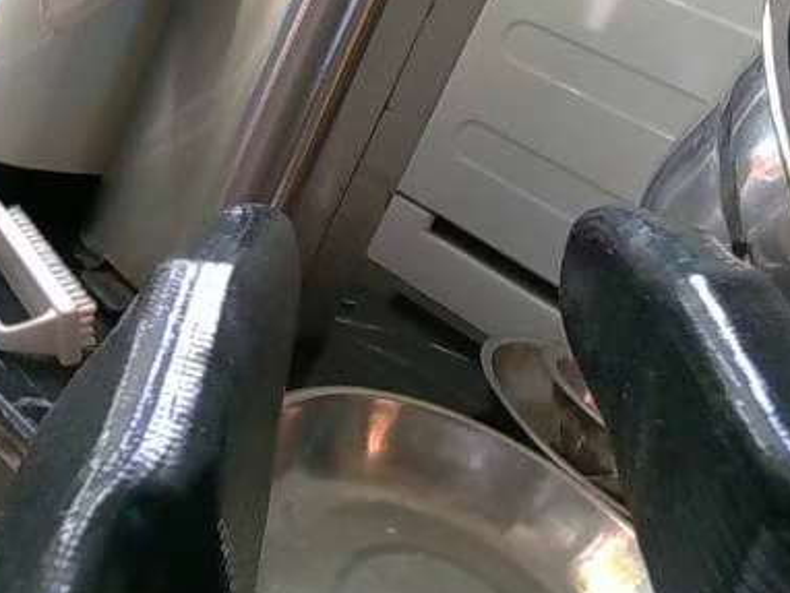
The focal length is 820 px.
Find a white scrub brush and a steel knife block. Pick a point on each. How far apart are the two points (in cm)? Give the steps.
White scrub brush: pixel (29, 279), depth ~ 30.9 cm
Steel knife block: pixel (329, 23), depth ~ 33.4 cm
Gap in the image plane ~ 15.1 cm
Depth gap = 33.4 - 30.9 = 2.5 cm
Straight-line distance = sqrt(gap in the image plane**2 + depth gap**2) = sqrt(15.1**2 + 2.5**2) = 15.3 cm
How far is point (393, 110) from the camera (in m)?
0.366
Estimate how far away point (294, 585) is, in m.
0.243
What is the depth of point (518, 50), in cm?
59.8
